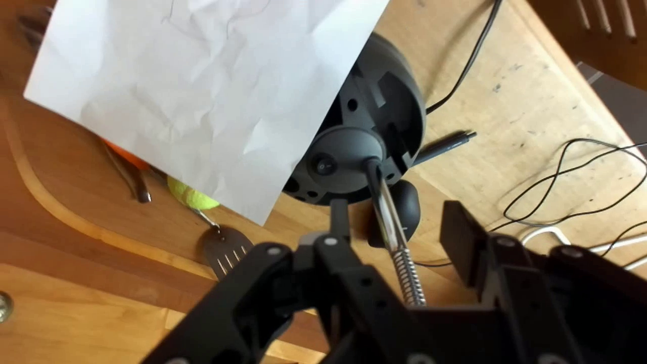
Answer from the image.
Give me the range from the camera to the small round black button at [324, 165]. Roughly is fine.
30 centimeters
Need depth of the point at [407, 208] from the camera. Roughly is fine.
44 centimeters
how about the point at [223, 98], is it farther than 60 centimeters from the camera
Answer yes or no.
no
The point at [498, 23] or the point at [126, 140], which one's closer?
the point at [126, 140]
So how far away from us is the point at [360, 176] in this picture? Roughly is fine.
32 centimeters
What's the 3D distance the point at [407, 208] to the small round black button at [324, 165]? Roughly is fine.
17 centimeters
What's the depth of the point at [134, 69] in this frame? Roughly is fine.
27 centimeters
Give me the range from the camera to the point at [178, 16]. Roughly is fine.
28 centimeters
